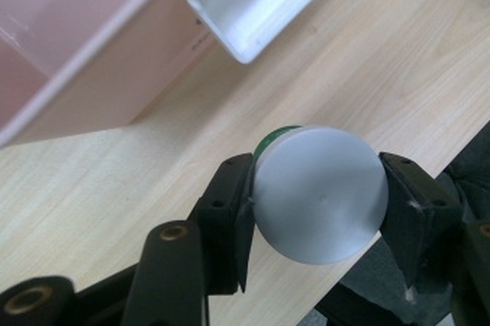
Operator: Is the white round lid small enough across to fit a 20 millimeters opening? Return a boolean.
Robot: false
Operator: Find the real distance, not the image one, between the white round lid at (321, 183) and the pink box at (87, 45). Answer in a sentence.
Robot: I get 73 millimeters.
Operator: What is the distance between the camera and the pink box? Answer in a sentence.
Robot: The depth is 82 millimeters.
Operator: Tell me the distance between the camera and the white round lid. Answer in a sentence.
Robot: I'd estimate 90 millimeters.
